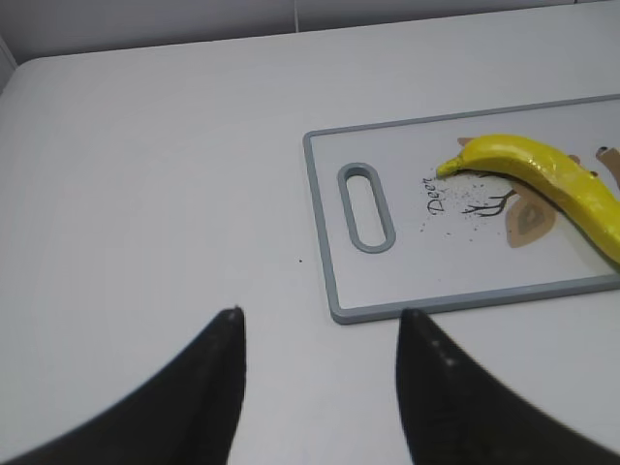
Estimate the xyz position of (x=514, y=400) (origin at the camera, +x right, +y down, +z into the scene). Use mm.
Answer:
(33, 30, 79)

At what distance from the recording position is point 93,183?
495mm

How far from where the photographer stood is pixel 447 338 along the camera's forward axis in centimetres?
10.2

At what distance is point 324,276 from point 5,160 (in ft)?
1.277

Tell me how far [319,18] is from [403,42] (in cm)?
13.6

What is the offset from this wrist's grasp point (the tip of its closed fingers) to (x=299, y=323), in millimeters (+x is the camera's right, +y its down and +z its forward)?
(-12, 50, 256)

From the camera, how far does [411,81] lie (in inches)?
22.33

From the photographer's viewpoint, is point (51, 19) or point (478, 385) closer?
point (478, 385)

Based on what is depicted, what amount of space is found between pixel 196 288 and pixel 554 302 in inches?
11.38

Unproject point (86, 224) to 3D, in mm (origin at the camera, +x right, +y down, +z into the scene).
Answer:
(-216, 5, 458)

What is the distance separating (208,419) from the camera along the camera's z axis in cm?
8.6

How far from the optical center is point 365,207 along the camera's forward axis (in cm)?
44.4

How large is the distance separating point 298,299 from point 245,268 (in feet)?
0.187

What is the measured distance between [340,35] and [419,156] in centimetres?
26.0

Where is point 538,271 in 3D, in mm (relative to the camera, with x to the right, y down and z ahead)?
(181, 43, 385)

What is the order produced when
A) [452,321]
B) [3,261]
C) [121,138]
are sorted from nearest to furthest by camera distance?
1. [452,321]
2. [3,261]
3. [121,138]

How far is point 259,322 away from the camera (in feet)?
1.242

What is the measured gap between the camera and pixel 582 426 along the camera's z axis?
314 millimetres

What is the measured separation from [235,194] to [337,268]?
13.7cm

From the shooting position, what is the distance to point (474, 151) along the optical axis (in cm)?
44.6

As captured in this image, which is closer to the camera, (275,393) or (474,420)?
(474,420)

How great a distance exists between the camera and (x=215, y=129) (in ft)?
1.764

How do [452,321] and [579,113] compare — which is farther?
[579,113]

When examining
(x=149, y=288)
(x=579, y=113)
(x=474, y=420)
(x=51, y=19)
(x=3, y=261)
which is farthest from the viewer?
(x=51, y=19)

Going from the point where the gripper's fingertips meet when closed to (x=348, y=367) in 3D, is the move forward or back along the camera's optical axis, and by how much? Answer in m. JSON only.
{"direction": "forward", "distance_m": 0.230}

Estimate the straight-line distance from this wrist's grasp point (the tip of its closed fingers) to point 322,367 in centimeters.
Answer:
24.4

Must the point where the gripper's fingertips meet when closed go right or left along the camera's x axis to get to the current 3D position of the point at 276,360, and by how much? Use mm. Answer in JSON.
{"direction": "left", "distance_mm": 29}
